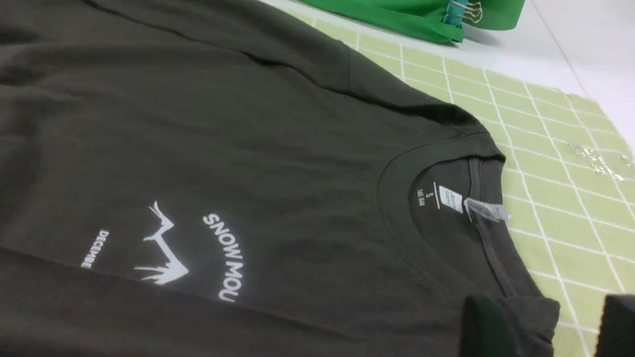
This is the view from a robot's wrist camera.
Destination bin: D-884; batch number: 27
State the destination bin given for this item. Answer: The destination bin is D-884.
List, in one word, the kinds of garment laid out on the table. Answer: Shirt
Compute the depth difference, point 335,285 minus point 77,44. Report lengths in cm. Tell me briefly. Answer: Roughly -10.5 cm.
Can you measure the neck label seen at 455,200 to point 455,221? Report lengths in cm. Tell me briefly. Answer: approx 2.3 cm
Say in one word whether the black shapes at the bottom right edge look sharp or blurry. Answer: Blurry
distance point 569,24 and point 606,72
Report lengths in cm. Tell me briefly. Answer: Roughly 16.8 cm.
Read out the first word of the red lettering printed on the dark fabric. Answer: The lettering is white rather than red, and its first word is "SNOW".
